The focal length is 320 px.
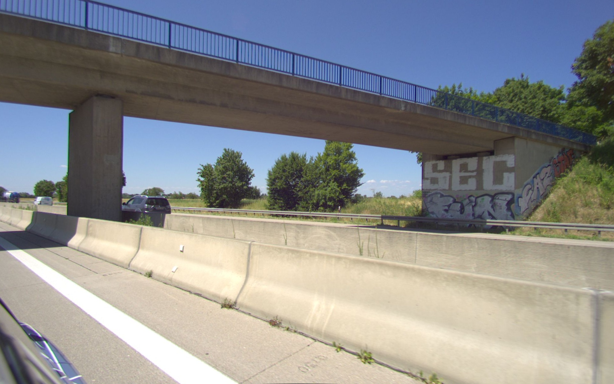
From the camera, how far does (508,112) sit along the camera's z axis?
2044 centimetres

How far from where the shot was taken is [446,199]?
23.8 metres

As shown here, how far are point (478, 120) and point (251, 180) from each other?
112ft

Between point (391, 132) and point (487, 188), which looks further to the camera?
point (487, 188)

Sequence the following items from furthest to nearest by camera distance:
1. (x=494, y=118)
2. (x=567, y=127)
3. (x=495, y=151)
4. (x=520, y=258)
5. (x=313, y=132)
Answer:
(x=567, y=127), (x=495, y=151), (x=494, y=118), (x=313, y=132), (x=520, y=258)

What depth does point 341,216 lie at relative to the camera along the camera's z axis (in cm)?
2617

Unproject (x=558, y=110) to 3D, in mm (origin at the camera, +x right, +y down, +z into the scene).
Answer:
(28232, -8617, 35194)

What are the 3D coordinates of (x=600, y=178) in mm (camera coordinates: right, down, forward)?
(20064, -793, 21437)

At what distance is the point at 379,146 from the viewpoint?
2095 cm

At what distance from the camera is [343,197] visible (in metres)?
32.3

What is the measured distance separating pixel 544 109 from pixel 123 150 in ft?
126

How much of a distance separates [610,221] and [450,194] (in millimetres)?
8667

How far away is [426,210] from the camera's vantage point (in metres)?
24.7

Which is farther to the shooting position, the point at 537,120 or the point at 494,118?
the point at 537,120

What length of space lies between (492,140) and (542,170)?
461 centimetres

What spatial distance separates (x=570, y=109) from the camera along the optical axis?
131 ft

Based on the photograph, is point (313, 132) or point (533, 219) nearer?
point (313, 132)

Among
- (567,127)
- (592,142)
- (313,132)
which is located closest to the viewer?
(313,132)

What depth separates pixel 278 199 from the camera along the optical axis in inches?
1394

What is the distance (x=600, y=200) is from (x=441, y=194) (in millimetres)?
9212

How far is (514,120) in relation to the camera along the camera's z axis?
20.8 metres

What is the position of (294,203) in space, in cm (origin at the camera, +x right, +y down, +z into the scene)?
(-83, 136, 3465)

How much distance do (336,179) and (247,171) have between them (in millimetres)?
18325
